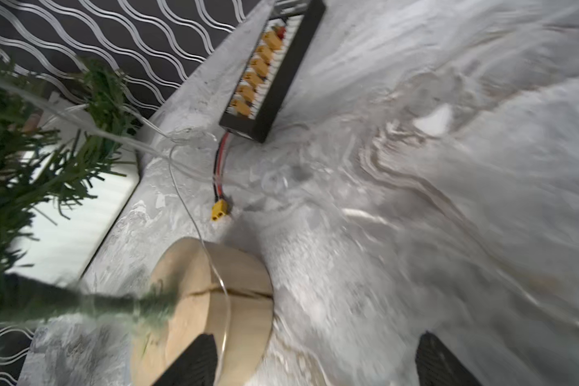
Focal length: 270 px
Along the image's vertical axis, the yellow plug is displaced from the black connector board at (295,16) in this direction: down.
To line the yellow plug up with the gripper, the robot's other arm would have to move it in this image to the right.
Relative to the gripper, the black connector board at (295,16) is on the left.
